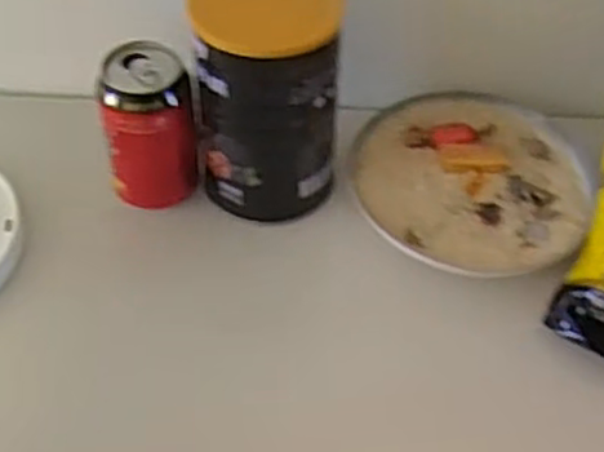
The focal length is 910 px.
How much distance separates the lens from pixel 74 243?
629 millimetres

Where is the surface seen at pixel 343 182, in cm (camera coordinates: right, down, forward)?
(3.0, -3.1, 65.7)

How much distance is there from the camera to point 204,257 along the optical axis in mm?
638

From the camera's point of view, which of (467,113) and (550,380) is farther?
(467,113)

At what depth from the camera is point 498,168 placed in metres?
0.664

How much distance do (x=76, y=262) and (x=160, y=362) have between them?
8.9cm

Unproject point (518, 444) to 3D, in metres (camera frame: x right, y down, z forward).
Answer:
(0.147, 0.148, 0.619)

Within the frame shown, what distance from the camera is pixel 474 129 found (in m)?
0.681

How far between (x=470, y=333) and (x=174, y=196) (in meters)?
0.231

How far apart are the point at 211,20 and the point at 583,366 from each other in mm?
335

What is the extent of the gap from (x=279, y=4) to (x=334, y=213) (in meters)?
0.156

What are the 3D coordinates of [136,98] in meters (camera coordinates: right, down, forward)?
(-0.108, -0.083, 0.588)

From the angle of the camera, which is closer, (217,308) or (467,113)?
(217,308)

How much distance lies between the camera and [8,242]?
61.6 centimetres

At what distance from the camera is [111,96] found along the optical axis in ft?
1.938

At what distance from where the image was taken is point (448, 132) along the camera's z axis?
2.230ft

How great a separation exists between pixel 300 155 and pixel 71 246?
16.9 cm

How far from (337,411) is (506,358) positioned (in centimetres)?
12.1

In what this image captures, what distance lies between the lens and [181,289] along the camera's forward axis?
0.625 metres

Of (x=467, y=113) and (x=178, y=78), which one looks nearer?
(x=178, y=78)

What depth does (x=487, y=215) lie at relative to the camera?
2.088 feet
